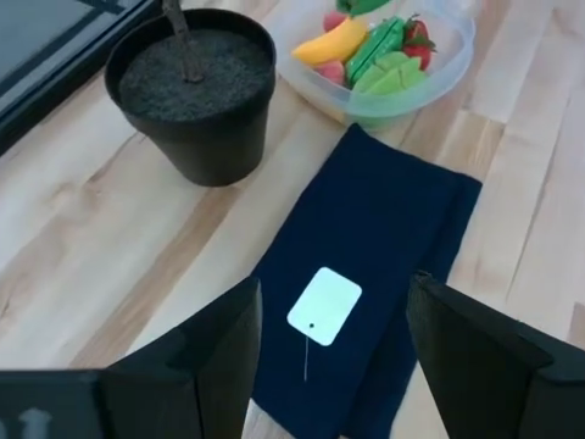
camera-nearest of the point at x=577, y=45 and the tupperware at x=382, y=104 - the tupperware at x=382, y=104
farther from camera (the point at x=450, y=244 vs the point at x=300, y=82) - the point at x=300, y=82
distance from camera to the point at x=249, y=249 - 31.3 cm
